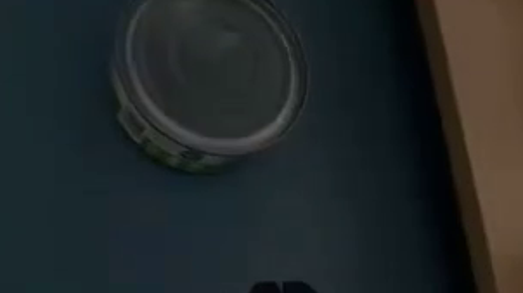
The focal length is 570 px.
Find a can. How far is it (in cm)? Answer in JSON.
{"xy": [210, 75], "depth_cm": 23.8}
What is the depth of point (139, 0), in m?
0.236
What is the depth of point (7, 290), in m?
0.220
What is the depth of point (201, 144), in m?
0.230
